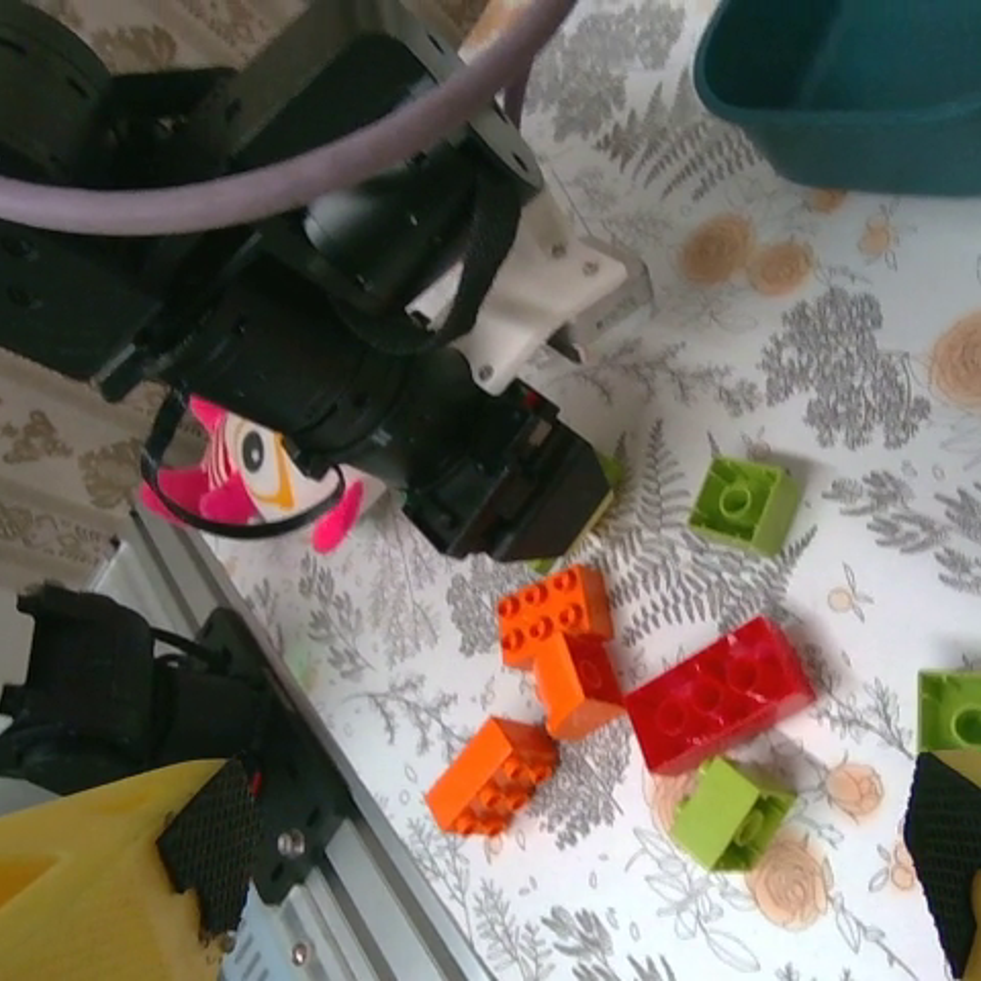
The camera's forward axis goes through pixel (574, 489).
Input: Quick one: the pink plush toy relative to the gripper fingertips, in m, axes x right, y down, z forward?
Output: (-0.180, -0.040, 0.344)
